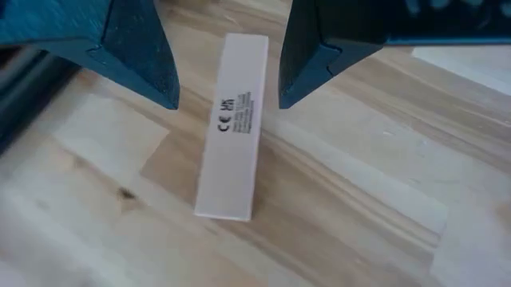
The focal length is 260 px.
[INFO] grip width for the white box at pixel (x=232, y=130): 3.0 cm.
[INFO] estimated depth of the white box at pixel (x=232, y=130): 15.6 cm.
